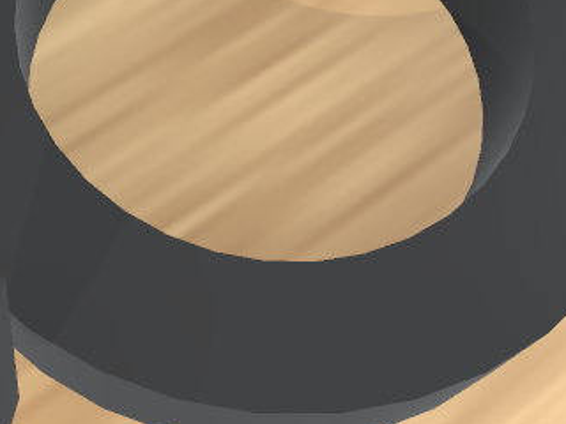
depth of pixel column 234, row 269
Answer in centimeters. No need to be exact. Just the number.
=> 14
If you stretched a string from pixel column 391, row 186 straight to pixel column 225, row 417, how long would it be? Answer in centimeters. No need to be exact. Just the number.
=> 5
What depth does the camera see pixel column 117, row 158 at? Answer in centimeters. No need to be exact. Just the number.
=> 17
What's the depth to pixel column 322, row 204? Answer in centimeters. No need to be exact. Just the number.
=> 17
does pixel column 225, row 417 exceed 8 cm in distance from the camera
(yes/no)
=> Yes
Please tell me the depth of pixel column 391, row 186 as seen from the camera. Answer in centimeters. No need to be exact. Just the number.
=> 17
